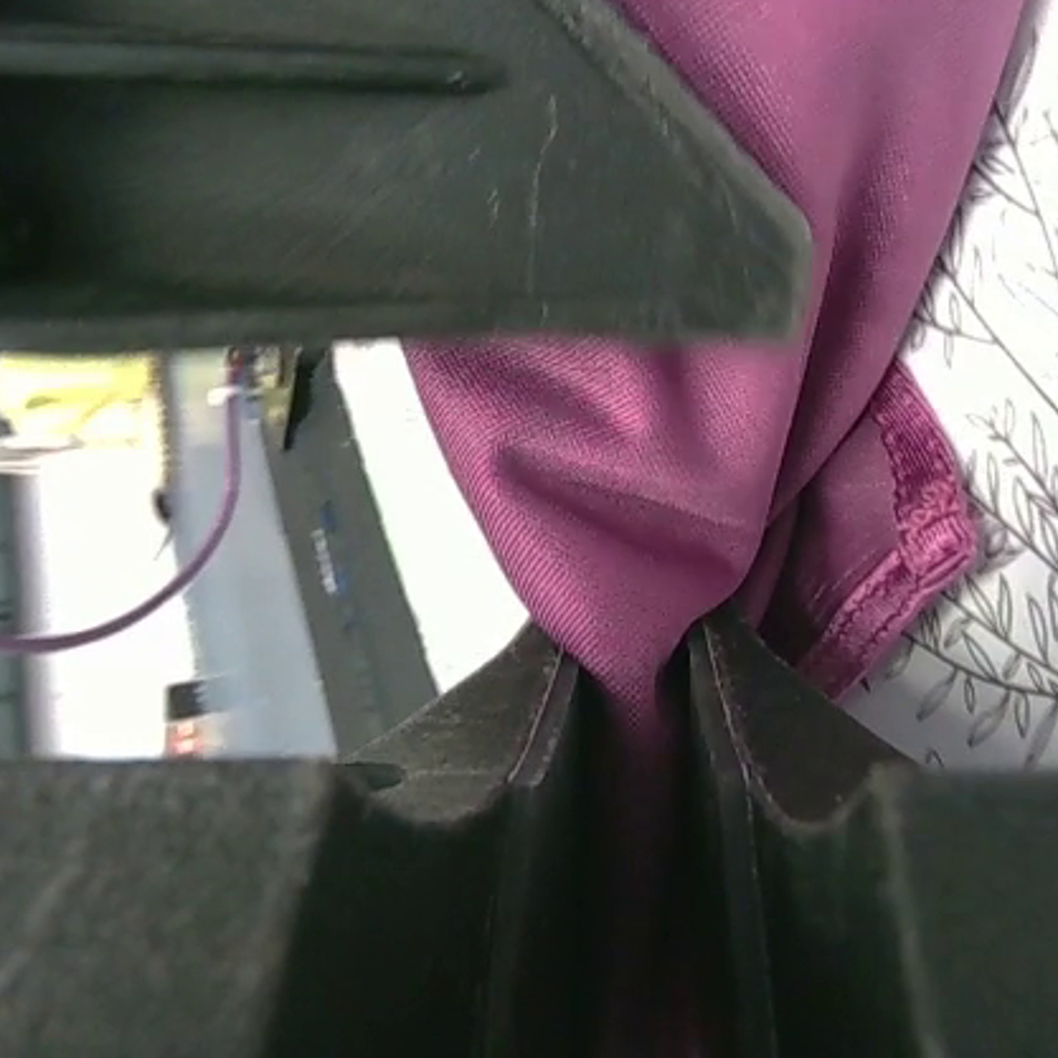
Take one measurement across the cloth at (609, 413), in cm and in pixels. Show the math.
Actual size ≈ 6.2 cm
Endpoints: (419, 387), (952, 460)
Apparent size = √((952 − 419)² + (460 − 387)²) = 538 px
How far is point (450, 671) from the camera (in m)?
0.271
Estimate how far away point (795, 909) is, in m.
0.049
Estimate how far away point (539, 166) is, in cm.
8.9
